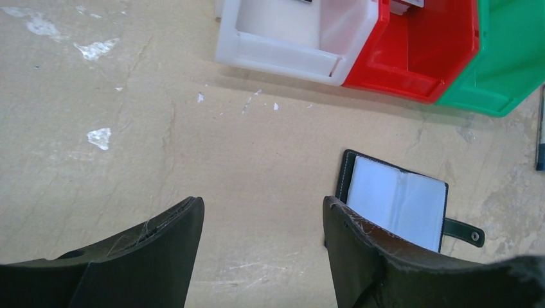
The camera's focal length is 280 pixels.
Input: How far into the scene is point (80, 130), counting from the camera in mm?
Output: 208 mm.
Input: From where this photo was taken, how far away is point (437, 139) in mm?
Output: 344 mm.
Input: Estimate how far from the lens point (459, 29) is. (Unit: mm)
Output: 272 mm.
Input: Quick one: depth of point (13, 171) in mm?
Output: 193 mm.
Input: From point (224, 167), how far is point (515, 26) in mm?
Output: 387 mm.
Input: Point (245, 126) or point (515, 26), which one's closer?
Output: Point (245, 126).
